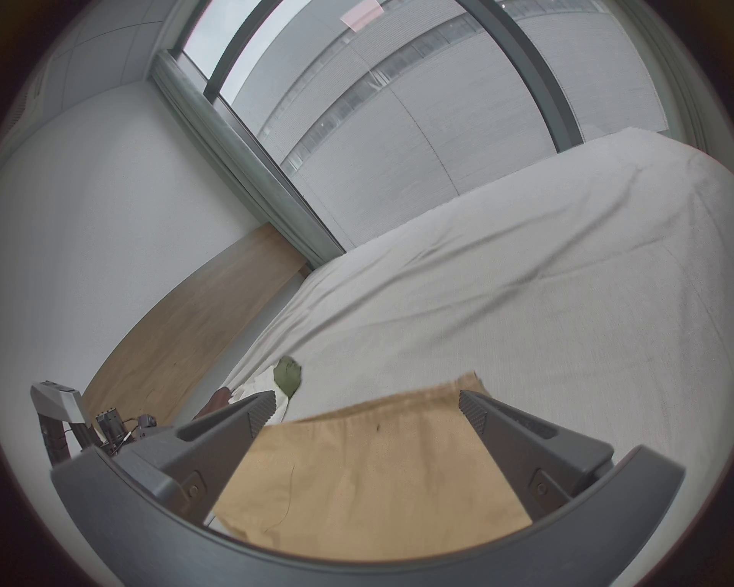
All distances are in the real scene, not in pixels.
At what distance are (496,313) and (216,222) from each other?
1420mm

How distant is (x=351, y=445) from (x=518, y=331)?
9.85 inches

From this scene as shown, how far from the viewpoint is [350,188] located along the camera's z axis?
103.2cm

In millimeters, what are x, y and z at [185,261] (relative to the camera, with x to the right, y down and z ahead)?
(-971, -179, 824)

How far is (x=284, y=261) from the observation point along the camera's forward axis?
1.21 m

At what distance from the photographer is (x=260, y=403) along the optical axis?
0.08 metres

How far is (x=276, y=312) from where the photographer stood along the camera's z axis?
1138mm

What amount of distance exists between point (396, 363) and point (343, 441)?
0.14m

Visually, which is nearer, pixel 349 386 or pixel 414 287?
pixel 349 386

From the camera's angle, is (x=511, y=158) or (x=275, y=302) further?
(x=275, y=302)

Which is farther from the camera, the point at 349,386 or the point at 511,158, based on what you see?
the point at 511,158

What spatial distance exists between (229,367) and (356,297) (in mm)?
784

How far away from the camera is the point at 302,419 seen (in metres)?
0.28

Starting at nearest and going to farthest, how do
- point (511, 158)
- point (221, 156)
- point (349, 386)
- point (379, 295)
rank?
point (349, 386) → point (379, 295) → point (511, 158) → point (221, 156)

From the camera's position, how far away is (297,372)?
0.41 metres

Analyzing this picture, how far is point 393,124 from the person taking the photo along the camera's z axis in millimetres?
757

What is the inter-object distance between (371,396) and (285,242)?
124.6 centimetres

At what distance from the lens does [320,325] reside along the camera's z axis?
21.99 inches

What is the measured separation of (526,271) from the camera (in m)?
0.24

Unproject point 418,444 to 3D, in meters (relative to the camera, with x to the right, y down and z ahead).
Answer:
(0.054, 0.156, 0.172)

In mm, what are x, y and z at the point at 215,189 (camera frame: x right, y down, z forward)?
(-1005, -699, 1022)

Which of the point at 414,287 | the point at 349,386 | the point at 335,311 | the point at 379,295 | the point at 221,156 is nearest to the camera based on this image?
the point at 349,386

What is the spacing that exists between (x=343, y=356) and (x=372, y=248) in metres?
0.60
